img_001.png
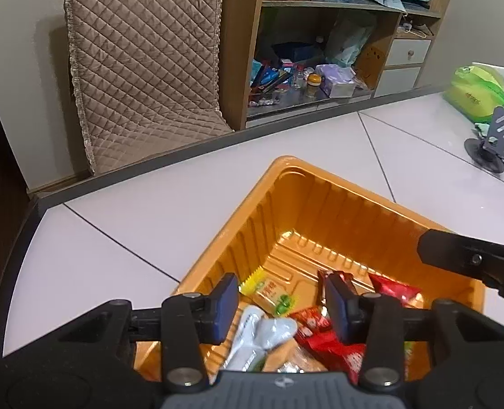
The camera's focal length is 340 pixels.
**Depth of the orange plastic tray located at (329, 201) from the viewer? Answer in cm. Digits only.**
29.9

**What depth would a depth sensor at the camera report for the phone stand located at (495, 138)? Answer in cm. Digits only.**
42.9

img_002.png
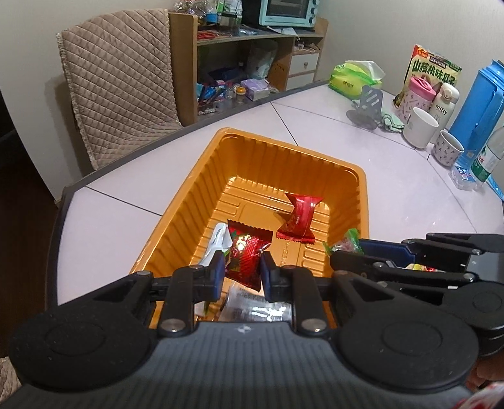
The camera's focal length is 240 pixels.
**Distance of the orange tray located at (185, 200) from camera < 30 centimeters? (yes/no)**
yes

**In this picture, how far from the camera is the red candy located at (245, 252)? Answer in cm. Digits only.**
15.3

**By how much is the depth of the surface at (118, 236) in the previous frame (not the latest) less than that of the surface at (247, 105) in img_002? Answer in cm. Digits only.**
20.7

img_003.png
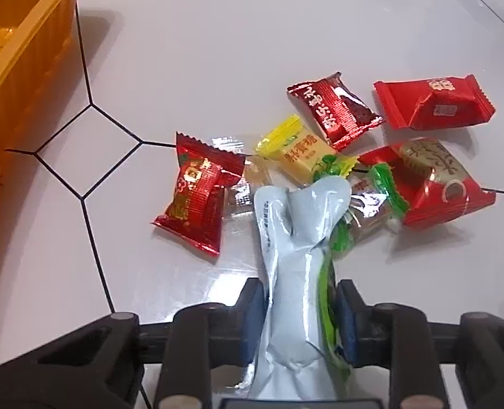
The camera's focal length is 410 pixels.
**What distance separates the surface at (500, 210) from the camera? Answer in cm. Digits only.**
21.2

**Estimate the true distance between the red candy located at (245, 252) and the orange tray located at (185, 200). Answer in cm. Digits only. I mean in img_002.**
12.2

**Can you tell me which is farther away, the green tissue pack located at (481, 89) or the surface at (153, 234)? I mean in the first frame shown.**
green tissue pack located at (481, 89)

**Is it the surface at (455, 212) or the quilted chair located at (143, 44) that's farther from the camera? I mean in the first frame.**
quilted chair located at (143, 44)

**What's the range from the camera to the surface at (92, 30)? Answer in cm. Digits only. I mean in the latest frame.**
26.0

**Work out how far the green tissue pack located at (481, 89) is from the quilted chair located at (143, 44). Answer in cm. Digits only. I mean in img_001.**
81.6

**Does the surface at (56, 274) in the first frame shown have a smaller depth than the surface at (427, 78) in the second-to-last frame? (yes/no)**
yes

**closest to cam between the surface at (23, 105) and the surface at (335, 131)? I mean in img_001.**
surface at (335, 131)

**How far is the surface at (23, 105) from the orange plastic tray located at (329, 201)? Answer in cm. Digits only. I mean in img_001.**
113.1

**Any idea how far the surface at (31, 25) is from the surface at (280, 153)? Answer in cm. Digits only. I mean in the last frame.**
14.0

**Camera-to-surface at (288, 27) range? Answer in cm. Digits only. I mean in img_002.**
102.8

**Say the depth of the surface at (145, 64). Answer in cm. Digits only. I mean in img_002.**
75.4

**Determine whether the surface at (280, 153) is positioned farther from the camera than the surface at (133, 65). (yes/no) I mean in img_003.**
no

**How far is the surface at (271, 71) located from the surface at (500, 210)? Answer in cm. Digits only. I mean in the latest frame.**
16.5

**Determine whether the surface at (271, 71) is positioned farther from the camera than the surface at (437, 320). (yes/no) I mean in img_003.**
yes

